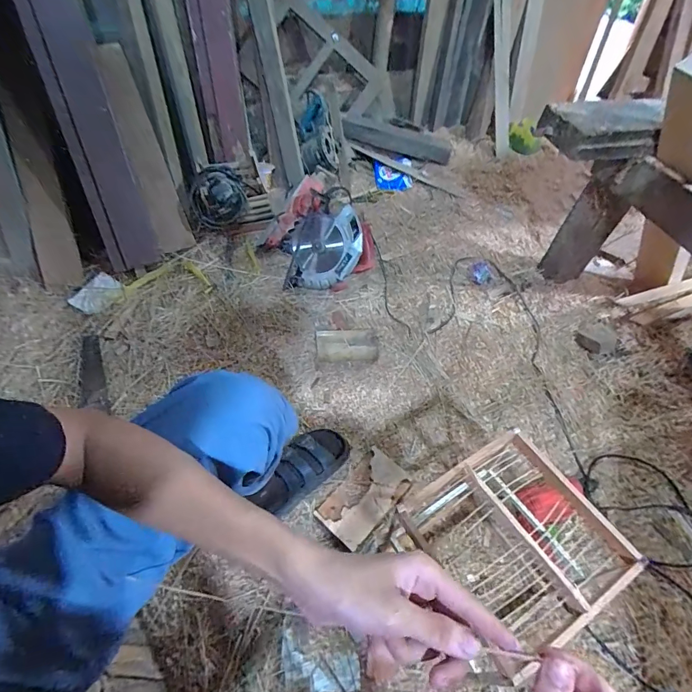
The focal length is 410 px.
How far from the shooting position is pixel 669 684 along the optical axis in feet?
2.195

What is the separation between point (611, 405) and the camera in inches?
39.93

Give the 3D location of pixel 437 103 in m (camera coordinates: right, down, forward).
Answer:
(0.401, -1.061, 1.775)

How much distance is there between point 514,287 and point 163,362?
1.028 meters

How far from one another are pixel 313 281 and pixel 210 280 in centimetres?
30.8

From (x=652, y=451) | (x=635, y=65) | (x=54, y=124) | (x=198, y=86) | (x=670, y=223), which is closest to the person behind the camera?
(x=670, y=223)

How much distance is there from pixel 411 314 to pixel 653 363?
0.608 m

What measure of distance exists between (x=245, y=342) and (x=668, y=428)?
3.461 feet

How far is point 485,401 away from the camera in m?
1.029

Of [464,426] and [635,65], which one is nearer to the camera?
[464,426]

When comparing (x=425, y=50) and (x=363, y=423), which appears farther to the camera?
(x=425, y=50)

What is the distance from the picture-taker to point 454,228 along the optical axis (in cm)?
142.9

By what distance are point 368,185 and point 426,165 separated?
0.798 feet

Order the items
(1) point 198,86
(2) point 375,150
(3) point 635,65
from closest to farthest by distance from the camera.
(1) point 198,86
(2) point 375,150
(3) point 635,65

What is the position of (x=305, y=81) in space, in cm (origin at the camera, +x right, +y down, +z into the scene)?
(-16.6, -107.0, 163.9)

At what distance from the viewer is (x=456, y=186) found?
1.555 m

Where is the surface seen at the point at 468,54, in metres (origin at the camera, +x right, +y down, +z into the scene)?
(0.491, -1.166, 1.619)

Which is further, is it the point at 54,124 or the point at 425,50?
the point at 425,50

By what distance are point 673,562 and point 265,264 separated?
3.945ft

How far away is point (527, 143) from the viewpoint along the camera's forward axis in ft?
5.472

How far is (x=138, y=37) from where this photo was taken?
1.060 metres

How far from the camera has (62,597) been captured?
1.230ft

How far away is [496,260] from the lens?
4.446 ft
